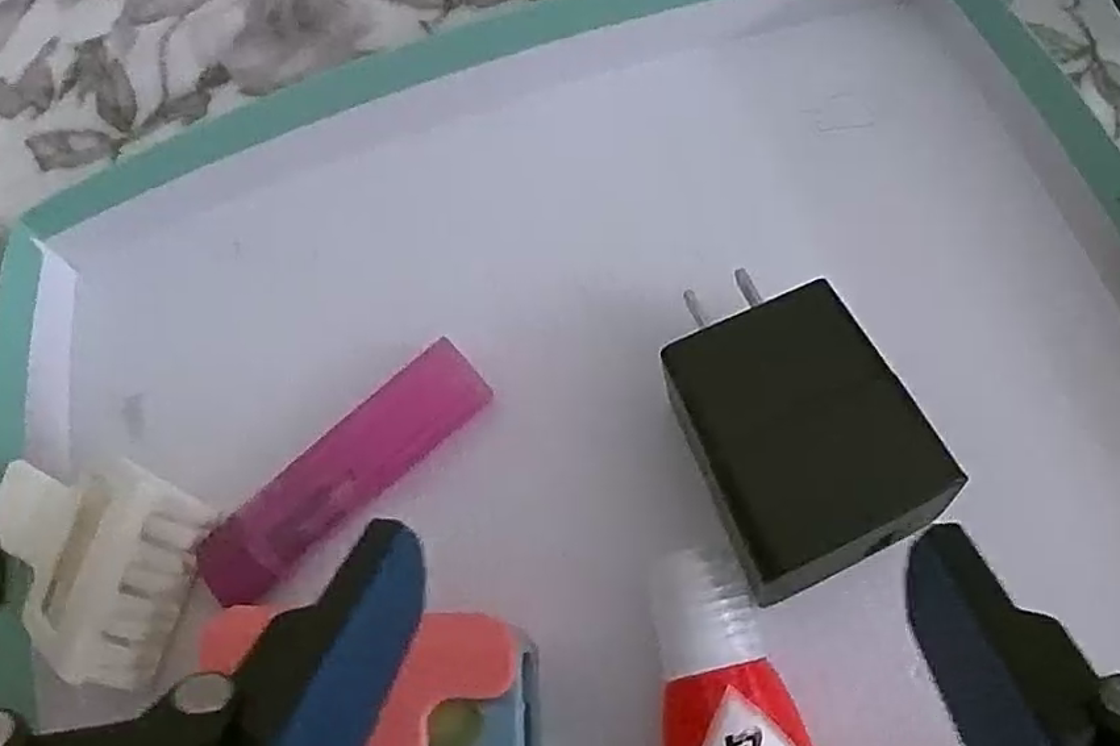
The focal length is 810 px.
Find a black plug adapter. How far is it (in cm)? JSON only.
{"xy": [806, 441], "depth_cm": 14.3}
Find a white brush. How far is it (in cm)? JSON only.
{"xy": [96, 558], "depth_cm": 13.8}
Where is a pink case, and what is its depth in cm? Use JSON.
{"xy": [353, 466], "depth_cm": 16.7}
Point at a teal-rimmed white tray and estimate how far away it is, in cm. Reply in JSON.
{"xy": [556, 157], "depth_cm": 21.3}
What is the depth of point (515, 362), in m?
0.187
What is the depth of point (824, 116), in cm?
21.3
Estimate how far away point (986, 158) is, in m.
0.204
